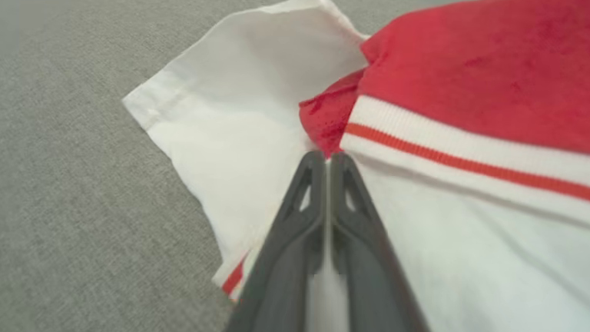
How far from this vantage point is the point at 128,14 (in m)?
0.30

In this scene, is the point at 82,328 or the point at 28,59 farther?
the point at 28,59

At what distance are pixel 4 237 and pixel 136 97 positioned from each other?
0.09 metres

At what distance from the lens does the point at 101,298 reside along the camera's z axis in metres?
0.14

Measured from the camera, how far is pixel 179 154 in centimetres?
18.4

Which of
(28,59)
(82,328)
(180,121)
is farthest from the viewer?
(28,59)

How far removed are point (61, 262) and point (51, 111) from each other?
0.11 m

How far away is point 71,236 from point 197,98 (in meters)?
0.08

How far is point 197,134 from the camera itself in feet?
0.61

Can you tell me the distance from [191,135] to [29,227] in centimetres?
7.8

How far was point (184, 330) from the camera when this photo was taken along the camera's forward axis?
13.4cm

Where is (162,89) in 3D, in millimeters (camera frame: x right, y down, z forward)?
(-70, -40, 199)

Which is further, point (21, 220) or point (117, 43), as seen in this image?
point (117, 43)

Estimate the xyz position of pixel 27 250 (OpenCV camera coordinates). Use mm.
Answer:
(-109, 34, 161)

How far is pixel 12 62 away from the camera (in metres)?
0.26

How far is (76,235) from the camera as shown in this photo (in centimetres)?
16.3

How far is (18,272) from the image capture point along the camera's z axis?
155mm
